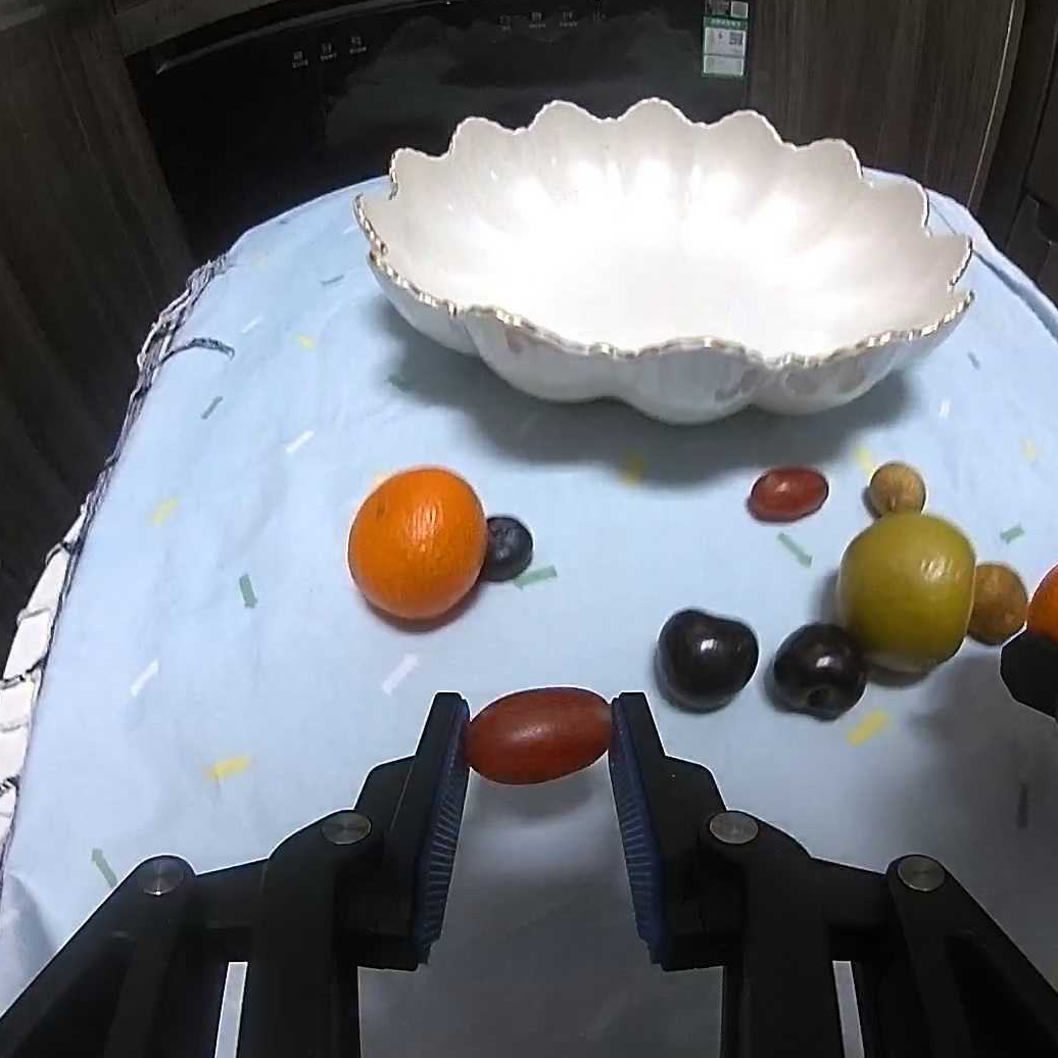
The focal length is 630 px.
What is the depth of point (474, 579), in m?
0.189
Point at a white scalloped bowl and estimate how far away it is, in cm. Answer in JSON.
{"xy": [904, 267], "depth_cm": 24.9}
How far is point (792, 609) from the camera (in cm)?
19.1
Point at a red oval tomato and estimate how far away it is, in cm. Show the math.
Location: (538, 736)
Edge pixels: (532, 689), (544, 782)
Size in pixels = sqrt((544 - 532)^2 + (782 - 689)^2) = 94 px
Actual size: about 1.8 cm
Depth = focal length * actual size / size in pixels = 630 * 1.8 / 94 = 12.1 cm
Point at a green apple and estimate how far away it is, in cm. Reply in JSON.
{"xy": [906, 590], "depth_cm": 14.9}
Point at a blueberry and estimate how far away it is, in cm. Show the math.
Location: (508, 549)
Edge pixels: (504, 582), (512, 517)
Size in pixels = sqrt((512 - 504)^2 + (582 - 517)^2) = 65 px
Actual size: about 2.1 cm
Depth = focal length * actual size / size in pixels = 630 * 2.1 / 65 = 20.4 cm
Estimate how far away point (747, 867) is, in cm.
6.7
